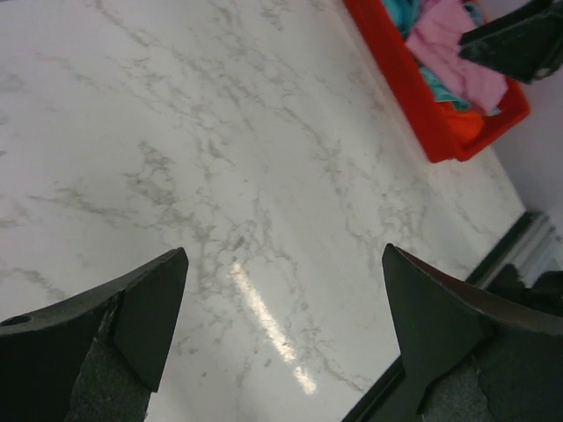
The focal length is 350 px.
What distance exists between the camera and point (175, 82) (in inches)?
19.21

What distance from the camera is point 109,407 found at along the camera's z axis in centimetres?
8.5

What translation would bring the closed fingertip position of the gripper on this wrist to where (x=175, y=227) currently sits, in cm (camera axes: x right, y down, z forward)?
(-14.4, 0.1, 30.1)

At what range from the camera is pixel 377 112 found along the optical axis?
64.7 cm

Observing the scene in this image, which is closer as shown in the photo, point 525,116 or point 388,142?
point 388,142

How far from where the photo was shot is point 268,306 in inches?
19.06

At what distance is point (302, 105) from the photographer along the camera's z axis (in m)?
0.574

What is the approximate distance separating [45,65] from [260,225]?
338 millimetres

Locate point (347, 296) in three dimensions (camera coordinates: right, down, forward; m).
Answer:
(0.095, 0.133, 0.542)

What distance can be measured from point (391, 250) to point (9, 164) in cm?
43.9

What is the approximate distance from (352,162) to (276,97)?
6.64 inches

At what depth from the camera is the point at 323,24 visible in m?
0.631

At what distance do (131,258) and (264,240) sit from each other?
6.99 inches

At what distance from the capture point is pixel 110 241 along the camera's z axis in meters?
0.414

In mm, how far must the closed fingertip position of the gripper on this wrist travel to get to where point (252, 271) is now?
344

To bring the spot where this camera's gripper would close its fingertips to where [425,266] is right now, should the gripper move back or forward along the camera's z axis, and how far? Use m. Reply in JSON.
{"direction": "back", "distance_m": 0.034}

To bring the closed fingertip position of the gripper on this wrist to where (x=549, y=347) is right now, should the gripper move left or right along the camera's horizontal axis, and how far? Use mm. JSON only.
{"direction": "right", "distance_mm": 44}

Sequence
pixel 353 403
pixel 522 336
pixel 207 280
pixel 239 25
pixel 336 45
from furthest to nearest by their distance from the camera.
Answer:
pixel 336 45 > pixel 239 25 > pixel 353 403 > pixel 207 280 > pixel 522 336

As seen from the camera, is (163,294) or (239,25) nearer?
(163,294)

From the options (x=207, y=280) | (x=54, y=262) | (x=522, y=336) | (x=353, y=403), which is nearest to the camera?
(x=522, y=336)

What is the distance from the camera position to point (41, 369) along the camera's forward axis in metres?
0.062

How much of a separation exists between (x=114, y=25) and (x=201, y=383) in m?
0.489

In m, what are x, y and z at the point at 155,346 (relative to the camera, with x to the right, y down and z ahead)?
(-0.043, 0.044, 0.113)

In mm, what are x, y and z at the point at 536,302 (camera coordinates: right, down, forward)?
(421, 153, 575)

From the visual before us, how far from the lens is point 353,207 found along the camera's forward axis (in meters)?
0.580

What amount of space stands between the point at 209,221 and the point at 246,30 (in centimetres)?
32.2

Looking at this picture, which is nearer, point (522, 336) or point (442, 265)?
point (522, 336)
